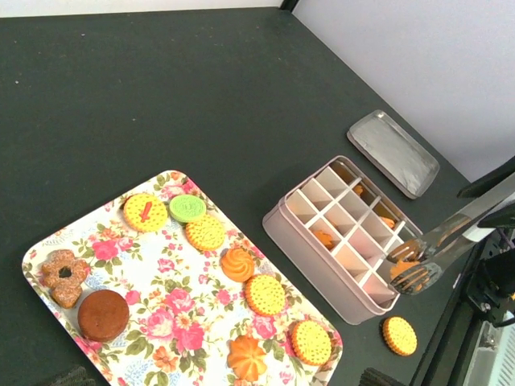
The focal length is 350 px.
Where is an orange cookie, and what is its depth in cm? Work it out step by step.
Position in the image: (236, 261)
Edge pixels: (226, 253), (250, 276)
Span in pixels = √((250 - 226)² + (276 - 253)²) = 33 px
Actual span ≈ 3.9 cm
Depth = focal length × actual span / span in pixels = 350 × 3.9 / 33 = 41.4 cm
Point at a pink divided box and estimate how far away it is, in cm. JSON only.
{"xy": [322, 207], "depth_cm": 48.6}
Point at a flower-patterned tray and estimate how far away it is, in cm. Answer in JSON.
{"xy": [191, 313], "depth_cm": 35.9}
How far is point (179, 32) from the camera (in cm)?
65.7
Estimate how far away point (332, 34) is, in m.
0.94
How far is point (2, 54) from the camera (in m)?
0.46
